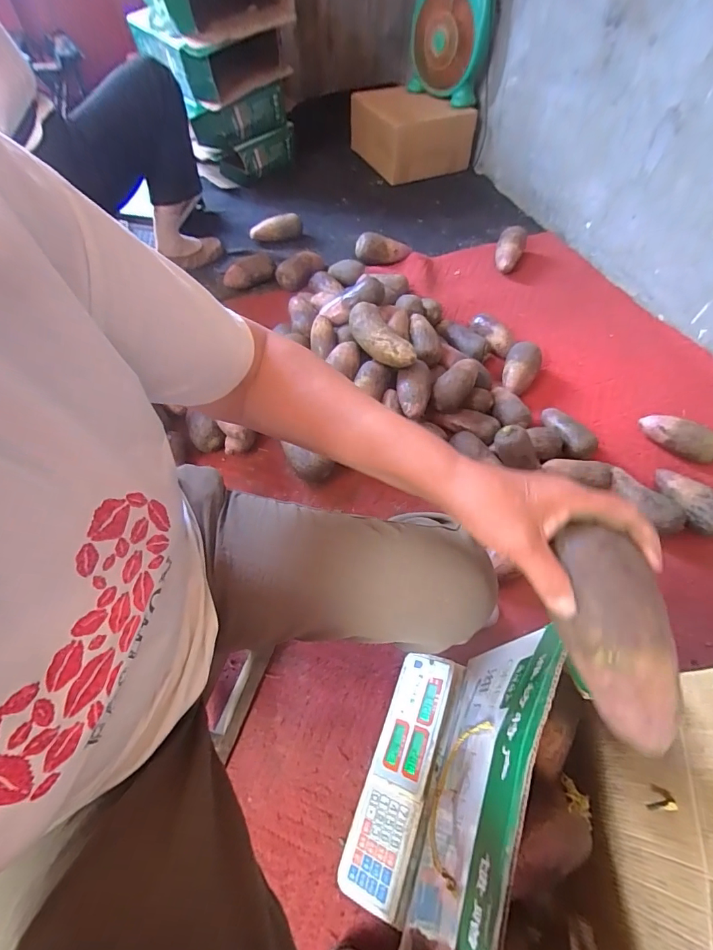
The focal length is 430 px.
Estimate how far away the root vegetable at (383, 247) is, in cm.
131.1
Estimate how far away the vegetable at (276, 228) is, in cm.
134.5
